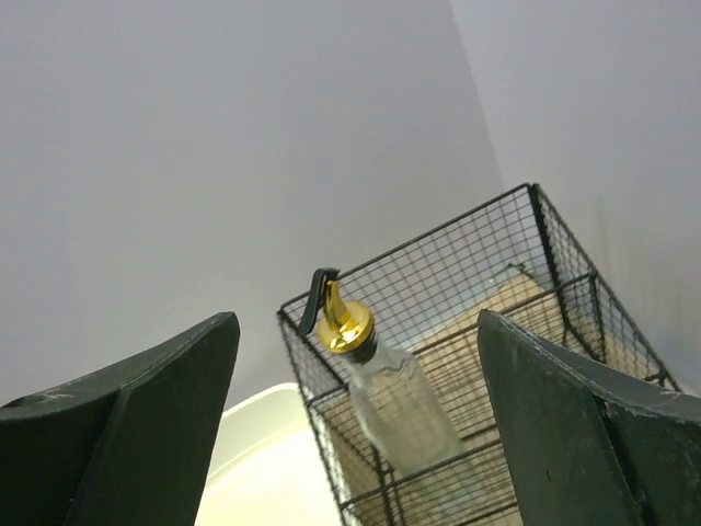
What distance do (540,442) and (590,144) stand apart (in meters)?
0.370

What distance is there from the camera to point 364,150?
0.497 metres

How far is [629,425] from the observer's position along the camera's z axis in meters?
0.065

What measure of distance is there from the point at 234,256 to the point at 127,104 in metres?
0.188

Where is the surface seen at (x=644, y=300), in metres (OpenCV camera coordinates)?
(0.295, 0.032, 0.441)

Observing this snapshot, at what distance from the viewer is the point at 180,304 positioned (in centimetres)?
50.5

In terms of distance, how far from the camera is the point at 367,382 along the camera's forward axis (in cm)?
27.6

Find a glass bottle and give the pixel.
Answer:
(397, 408)

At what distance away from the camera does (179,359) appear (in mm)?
102

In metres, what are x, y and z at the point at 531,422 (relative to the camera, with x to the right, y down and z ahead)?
(0.041, 0.036, 0.102)

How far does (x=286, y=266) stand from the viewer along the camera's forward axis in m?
0.530

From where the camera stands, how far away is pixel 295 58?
432 mm

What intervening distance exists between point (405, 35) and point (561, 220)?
263 mm

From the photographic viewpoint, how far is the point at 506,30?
40.3cm

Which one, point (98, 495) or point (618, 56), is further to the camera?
point (618, 56)

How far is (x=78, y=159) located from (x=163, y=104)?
0.097 m

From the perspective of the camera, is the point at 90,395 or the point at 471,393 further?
the point at 471,393

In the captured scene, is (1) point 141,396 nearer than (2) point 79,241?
Yes
